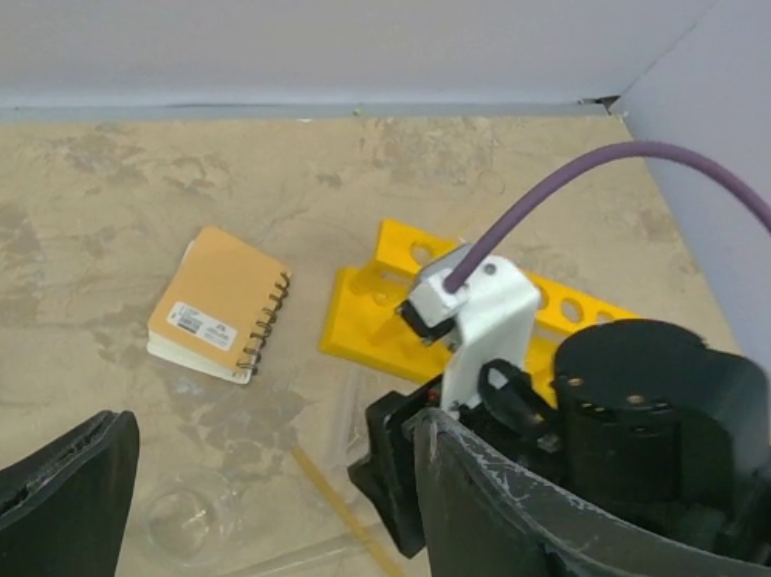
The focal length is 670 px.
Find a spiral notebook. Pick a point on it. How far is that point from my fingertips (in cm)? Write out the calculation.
Where the fingertips would meet: pixel (273, 425), depth: about 14.8 cm
Spiral notebook: pixel (214, 314), depth: about 50.2 cm
Forward = object depth - fingertip depth = 50.2 - 14.8 = 35.4 cm
Right of the fingertips: about -6.3 cm
Down from the fingertips: about -2.3 cm
Total distance = sqrt(forward^2 + right^2 + down^2) = sqrt(35.4^2 + (-6.3)^2 + (-2.3)^2) = 36.0 cm
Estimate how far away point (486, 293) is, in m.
0.308
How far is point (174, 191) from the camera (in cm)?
55.1
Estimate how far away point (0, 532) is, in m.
0.082
